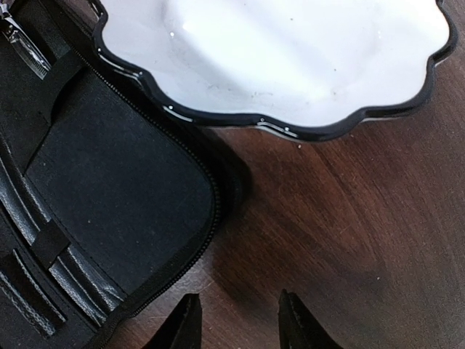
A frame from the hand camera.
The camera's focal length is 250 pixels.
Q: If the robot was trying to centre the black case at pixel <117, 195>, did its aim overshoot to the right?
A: yes
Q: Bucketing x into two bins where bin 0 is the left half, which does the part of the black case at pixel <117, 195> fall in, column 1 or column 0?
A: column 0
